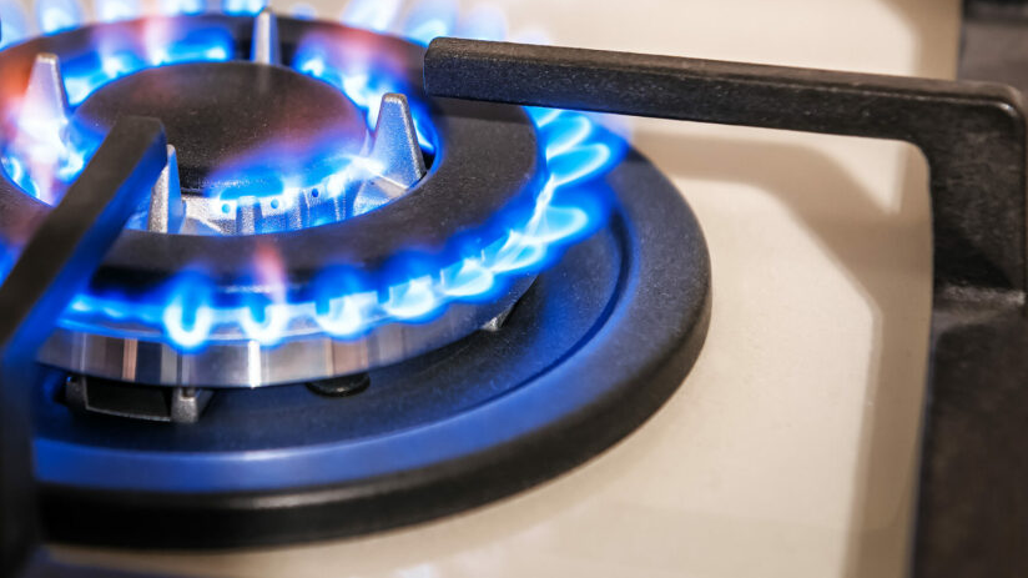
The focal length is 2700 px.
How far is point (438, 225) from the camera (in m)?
0.498
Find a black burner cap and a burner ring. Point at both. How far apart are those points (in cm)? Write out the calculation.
Black burner cap: at (232, 117), depth ≈ 53.5 cm
Burner ring: at (242, 443), depth ≈ 48.6 cm
Gap in the image plane ≈ 5.8 cm
Depth gap = 53.5 - 48.6 = 4.9 cm
Total distance = √(gap in the image plane² + depth gap²) = √(5.8² + 4.9²) = 7.6 cm
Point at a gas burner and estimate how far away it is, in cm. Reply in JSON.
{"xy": [221, 271], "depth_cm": 47.9}
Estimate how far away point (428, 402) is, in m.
0.497
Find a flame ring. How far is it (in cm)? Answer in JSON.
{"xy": [197, 292], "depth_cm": 48.0}
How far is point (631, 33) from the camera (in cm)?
66.7
